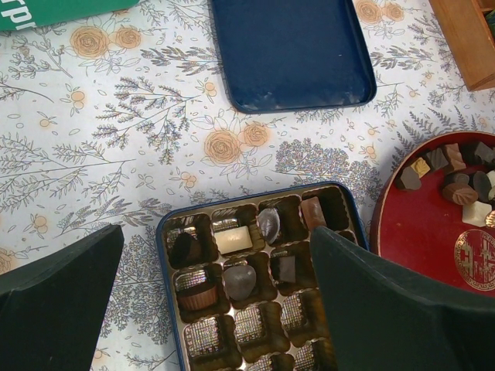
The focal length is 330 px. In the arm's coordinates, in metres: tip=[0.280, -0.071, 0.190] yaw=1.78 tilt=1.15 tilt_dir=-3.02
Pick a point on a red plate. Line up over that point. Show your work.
Red plate: pixel (466, 255)
Where the gripper would land: (184, 255)
Error right in the picture ≈ 0.327 m
Error up in the picture ≈ 0.006 m
Picture right, in the arm's axes = (cos(yaw), sin(yaw)) = (cos(1.78), sin(1.78)) = (-0.208, 0.978)
Picture up, in the arm's axes = (-sin(yaw), cos(yaw)) = (-0.978, -0.208)
Move = error right × picture right + error up × picture up = 0.327 × (-0.208, 0.978) + 0.006 × (-0.978, -0.208) = (-0.074, 0.319) m
New position = tip + move = (0.280, -0.071) + (-0.074, 0.319) = (0.206, 0.248) m
Length of the move = √((-0.074)² + 0.319²) = 0.327 m
Already lined up (within 0.02 m)? 0.327 ≥ 0.02, so no
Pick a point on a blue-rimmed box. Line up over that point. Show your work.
Blue-rimmed box: pixel (261, 332)
Where the gripper would land: (184, 255)
Error right in the picture ≈ 0.077 m
Error up in the picture ≈ -0.070 m
Picture right, in the arm's axes = (cos(yaw), sin(yaw)) = (cos(1.78), sin(1.78)) = (-0.208, 0.978)
Picture up, in the arm's axes = (-sin(yaw), cos(yaw)) = (-0.978, -0.208)
Move = error right × picture right + error up × picture up = 0.077 × (-0.208, 0.978) + (-0.070) × (-0.978, -0.208) = (0.052, 0.090) m
New position = tip + move = (0.280, -0.071) + (0.052, 0.090) = (0.332, 0.019) m
Length of the move = √(0.052² + 0.090²) = 0.104 m
Already lined up (within 0.02 m)? 0.104 ≥ 0.02, so no
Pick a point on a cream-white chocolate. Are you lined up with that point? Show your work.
Cream-white chocolate: pixel (476, 210)
Where the gripper would land: (184, 255)
Error right in the picture ≈ 0.335 m
Error up in the picture ≈ 0.057 m
Picture right, in the arm's axes = (cos(yaw), sin(yaw)) = (cos(1.78), sin(1.78)) = (-0.208, 0.978)
Picture up, in the arm's axes = (-sin(yaw), cos(yaw)) = (-0.978, -0.208)
Move = error right × picture right + error up × picture up = 0.335 × (-0.208, 0.978) + 0.057 × (-0.978, -0.208) = (-0.125, 0.316) m
New position = tip + move = (0.280, -0.071) + (-0.125, 0.316) = (0.155, 0.245) m
Length of the move = √((-0.125)² + 0.316²) = 0.340 m
Lined up (within 0.02 m)? 0.340 ≥ 0.02, so no
